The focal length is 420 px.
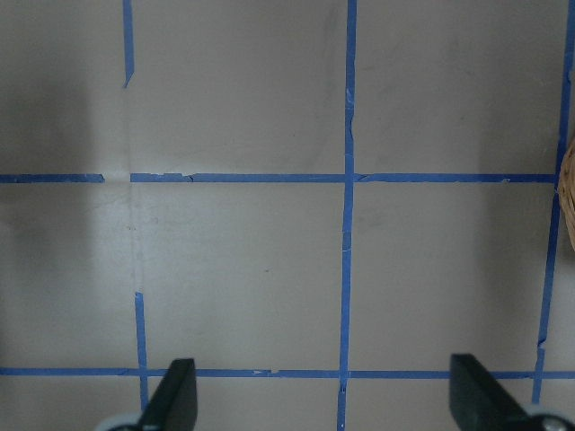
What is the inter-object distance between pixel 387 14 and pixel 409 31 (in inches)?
1.15

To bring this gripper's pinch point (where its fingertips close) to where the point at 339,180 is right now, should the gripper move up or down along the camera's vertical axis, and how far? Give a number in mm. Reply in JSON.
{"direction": "up", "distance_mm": 97}

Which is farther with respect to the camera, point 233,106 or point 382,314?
point 382,314

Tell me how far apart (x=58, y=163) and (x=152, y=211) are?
0.386 ft

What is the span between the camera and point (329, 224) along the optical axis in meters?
0.480

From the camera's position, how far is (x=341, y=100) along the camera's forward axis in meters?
0.459

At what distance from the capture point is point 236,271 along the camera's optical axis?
490 millimetres

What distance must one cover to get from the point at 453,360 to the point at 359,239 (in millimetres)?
342

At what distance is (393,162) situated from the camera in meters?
0.469

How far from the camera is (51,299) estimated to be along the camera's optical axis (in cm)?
49.9

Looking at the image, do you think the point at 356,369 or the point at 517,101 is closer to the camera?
the point at 517,101

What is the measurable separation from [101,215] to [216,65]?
21.6 centimetres

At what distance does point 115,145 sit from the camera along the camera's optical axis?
0.470 meters

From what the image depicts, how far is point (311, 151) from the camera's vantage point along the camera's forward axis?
468mm

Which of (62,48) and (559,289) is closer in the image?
(62,48)

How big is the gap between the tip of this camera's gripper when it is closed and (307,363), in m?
0.367

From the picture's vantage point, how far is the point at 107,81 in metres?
0.460

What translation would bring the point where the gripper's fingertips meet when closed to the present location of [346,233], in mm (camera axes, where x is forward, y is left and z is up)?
(321, -54, 38)

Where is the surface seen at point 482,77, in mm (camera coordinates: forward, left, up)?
(454, -210, 150)

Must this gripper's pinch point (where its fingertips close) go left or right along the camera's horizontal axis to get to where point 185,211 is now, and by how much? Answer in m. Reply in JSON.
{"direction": "left", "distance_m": 0.131}

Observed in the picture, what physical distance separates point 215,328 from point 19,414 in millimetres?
279

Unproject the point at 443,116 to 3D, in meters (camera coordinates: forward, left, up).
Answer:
(0.460, -0.170, 0.109)

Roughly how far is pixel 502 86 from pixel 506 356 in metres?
0.315

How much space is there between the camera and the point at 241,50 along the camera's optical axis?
45.2 centimetres

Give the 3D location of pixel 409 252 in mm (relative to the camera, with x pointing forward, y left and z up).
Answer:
(484, -139, -43)
